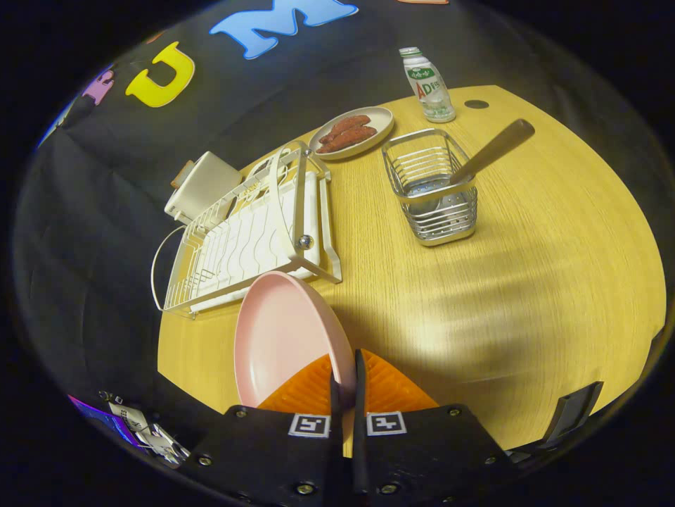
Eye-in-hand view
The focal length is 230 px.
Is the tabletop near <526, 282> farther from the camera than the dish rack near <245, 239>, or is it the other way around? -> the dish rack
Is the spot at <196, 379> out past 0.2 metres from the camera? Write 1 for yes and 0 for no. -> 1
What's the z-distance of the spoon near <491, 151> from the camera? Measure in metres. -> roughly 0.113 metres
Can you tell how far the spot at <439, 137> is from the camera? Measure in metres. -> roughly 0.330 metres
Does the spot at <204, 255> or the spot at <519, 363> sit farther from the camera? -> the spot at <204, 255>
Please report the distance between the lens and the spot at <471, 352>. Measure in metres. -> roughly 0.159 metres
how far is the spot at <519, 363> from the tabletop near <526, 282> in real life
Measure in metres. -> roughly 0.088 metres
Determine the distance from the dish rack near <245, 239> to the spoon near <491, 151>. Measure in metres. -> roughly 0.438 metres
